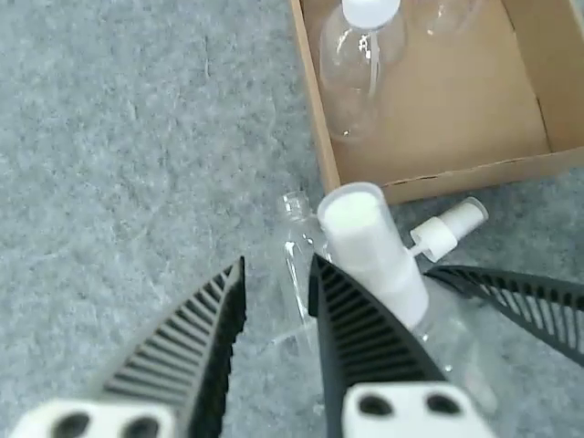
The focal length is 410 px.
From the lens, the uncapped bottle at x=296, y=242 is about 0.309 meters away.
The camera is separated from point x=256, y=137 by 0.338 meters.
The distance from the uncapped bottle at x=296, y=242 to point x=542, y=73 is 0.223 meters.
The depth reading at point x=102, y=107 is 0.364 meters.
